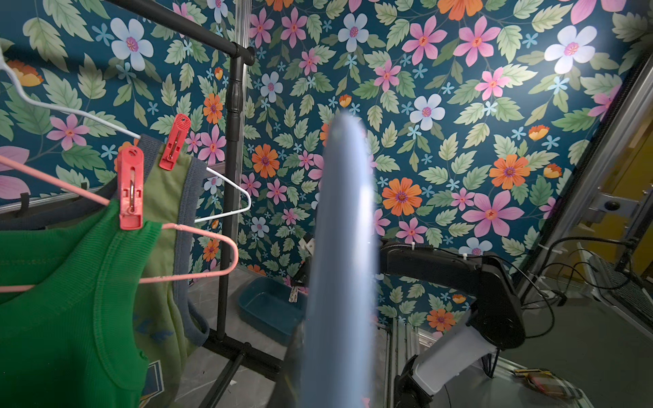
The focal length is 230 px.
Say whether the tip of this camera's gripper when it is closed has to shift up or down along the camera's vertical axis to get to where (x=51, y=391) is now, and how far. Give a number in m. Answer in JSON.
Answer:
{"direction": "down", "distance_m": 0.090}

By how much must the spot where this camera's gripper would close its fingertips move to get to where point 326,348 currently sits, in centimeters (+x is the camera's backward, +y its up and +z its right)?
(3.9, 1.8, 0.2)

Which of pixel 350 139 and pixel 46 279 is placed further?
pixel 46 279

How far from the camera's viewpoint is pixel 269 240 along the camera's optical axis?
0.99m

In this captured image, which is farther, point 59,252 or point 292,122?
point 292,122

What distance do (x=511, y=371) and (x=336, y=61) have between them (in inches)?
42.94

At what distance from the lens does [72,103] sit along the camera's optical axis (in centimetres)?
42.7

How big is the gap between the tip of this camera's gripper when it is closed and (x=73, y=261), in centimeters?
18.0

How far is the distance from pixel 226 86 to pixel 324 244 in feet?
2.76

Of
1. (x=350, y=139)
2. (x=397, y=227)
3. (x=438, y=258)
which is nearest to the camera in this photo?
(x=350, y=139)

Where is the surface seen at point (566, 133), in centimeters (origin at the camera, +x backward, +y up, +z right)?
(-55.6, 16.5, 61.4)

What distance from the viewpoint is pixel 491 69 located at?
1.865 ft

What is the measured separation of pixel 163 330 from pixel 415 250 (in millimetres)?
422

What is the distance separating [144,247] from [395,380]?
25.43 inches

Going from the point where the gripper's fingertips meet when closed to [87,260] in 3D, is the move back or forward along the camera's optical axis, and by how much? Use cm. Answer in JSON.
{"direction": "forward", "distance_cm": 6.6}

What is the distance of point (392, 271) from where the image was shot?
464 millimetres

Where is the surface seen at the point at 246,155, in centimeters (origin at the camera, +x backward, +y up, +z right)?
(-90.5, 18.7, -27.4)

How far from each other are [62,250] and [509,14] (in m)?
0.86

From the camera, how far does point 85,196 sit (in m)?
0.15

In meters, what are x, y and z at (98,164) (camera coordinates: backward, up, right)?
(-0.497, 0.084, -0.475)

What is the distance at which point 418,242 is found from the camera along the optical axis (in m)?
0.77

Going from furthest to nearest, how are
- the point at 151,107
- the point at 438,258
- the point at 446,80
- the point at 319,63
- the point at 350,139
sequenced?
the point at 319,63
the point at 446,80
the point at 151,107
the point at 438,258
the point at 350,139

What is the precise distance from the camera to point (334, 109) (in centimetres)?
73.2

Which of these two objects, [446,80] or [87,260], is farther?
[446,80]

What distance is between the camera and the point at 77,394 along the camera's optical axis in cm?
18.9

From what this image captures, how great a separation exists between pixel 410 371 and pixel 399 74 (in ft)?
2.36

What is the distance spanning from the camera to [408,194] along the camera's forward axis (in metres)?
0.73
